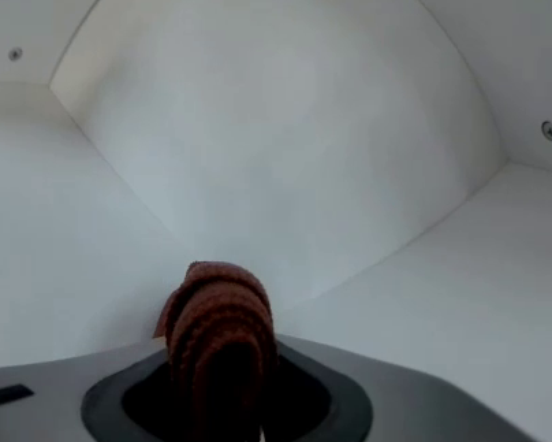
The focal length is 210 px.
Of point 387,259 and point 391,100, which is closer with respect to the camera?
point 391,100

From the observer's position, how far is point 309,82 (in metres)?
0.14

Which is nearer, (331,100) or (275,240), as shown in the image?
(331,100)

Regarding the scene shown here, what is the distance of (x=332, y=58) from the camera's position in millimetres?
135

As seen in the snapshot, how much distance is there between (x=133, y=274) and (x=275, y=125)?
16.3 centimetres

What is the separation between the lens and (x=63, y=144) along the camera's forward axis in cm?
12.2

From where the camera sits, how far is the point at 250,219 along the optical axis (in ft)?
0.58

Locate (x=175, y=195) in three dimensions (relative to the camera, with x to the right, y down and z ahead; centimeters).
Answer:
(-9.1, -2.5, 17.2)

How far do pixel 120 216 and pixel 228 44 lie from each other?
17.2 centimetres

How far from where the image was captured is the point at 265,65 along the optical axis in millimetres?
137

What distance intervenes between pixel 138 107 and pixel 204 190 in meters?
0.10

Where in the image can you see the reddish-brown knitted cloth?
(220, 325)

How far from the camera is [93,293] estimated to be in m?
0.10

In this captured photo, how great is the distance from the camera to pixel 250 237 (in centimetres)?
18.3

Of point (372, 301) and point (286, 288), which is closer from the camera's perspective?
point (372, 301)

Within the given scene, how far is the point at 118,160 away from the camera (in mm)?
160

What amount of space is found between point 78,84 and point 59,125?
2.00 inches

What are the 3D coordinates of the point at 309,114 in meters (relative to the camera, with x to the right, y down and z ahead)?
(0.027, -0.080, 0.149)
